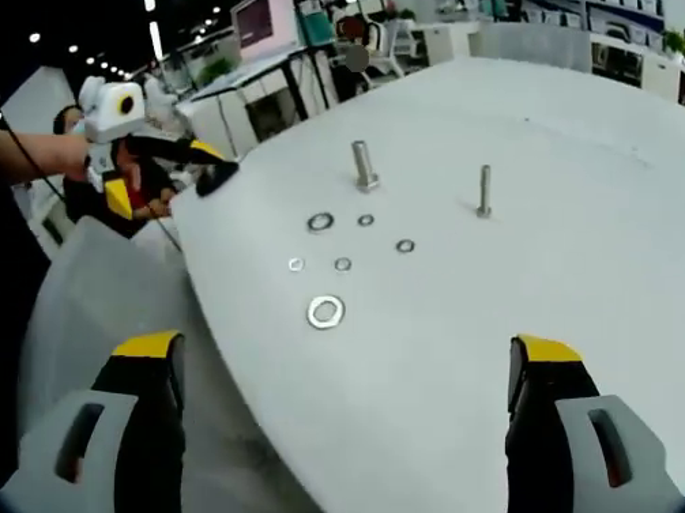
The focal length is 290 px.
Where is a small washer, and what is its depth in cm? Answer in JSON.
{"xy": [322, 324], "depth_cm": 23.5}
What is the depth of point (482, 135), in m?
0.417
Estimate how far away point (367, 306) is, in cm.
23.7
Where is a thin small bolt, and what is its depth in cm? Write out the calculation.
Position in the image: (368, 180)
Edge pixels: (362, 140), (369, 190)
Size in pixels = sqrt((369 - 362)^2 + (190 - 140)^2) = 50 px
Actual size: about 6.4 cm
Depth = focal length * actual size / size in pixels = 290 * 6.4 / 50 = 37.1 cm
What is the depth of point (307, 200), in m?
0.398
